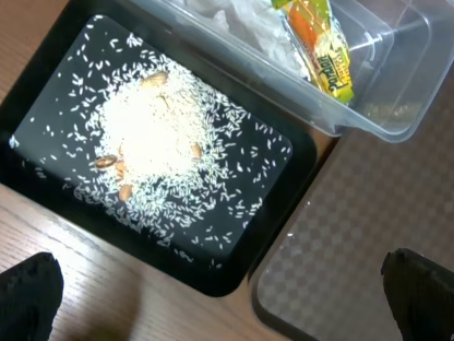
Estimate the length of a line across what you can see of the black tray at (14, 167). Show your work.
Actual size ≈ 29.7 cm
Opposite edges: (26, 68), (281, 226)
Size in pixels = √((281 − 26)² + (226 − 68)²) = 300 px
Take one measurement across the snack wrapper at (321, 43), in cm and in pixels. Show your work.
Actual size ≈ 4.6 cm
Opposite edges: (300, 52), (344, 35)
Size in pixels = √((344 − 300)² + (52 − 35)²) = 47 px
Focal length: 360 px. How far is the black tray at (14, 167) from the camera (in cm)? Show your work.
Distance from the camera = focal length × actual size ÷ size in pixels = 360 × 29.7 ÷ 300 = 35.6 cm
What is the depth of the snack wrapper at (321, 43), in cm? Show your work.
Distance from the camera = focal length × actual size ÷ size in pixels = 360 × 4.6 ÷ 47 = 35.2 cm
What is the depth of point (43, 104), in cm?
33.7
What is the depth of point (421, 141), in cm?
41.6
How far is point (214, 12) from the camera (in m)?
0.328
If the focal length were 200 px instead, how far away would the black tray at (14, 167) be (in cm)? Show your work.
Distance from the camera = focal length × actual size ÷ size in pixels = 200 × 29.7 ÷ 300 = 19.8 cm
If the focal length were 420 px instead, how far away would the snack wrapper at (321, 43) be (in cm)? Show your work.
Distance from the camera = focal length × actual size ÷ size in pixels = 420 × 4.6 ÷ 47 = 41.1 cm
